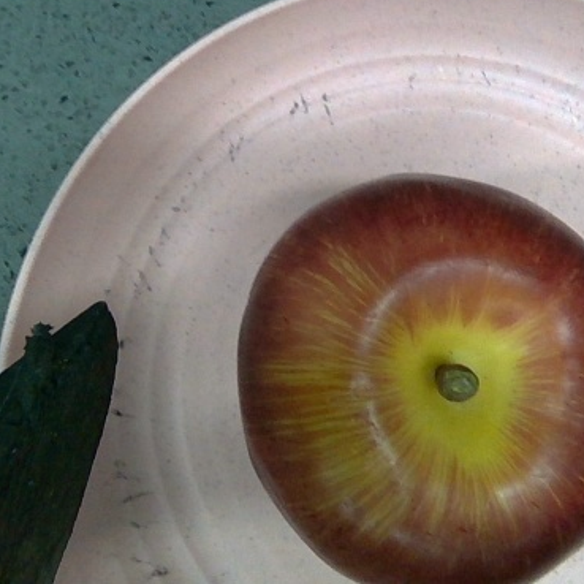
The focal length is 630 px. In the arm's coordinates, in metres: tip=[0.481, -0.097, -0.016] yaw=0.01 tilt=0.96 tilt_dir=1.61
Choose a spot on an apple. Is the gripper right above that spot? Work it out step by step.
Apple: pixel (445, 401)
Where the gripper would land: (375, 330)
Gap right in the picture ≈ 0.011 m
Gap up in the picture ≈ -0.010 m
Picture right, in the arm's axes = (cos(yaw), sin(yaw)) = (cos(0.01), sin(0.01)) = (1.000, 0.010)
Picture up, in the arm's axes = (-sin(yaw), cos(yaw)) = (-0.010, 1.000)
Move = gap right × picture right + gap up × picture up = 0.011 × (1.000, 0.010) + (-0.010) × (-0.010, 1.000) = (0.011, -0.010) m
Goal = tip + move = (0.481, -0.097) + (0.011, -0.010) = (0.492, -0.107) m
Distance to move = √(0.011² + (-0.010)²) = 0.015 m
Lined up (within 0.02 m)? 0.015 < 0.02, so yes
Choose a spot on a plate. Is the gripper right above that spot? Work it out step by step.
Plate: pixel (537, 89)
Where the gripper would land: (375, 330)
Gap right in the picture ≈ 0.056 m
Gap up in the picture ≈ 0.091 m
Picture right, in the arm's axes = (cos(yaw), sin(yaw)) = (cos(0.01), sin(0.01)) = (1.000, 0.010)
Picture up, in the arm's axes = (-sin(yaw), cos(yaw)) = (-0.010, 1.000)
Move = gap right × picture right + gap up × picture up = 0.056 × (1.000, 0.010) + 0.091 × (-0.010, 1.000) = (0.055, 0.092) m
Goal = tip + move = (0.481, -0.097) + (0.055, 0.092) = (0.536, -0.005) m
Distance to move = √(0.055² + 0.092²) = 0.107 m
Lined up (within 0.02 m)? 0.107 ≥ 0.02, so no
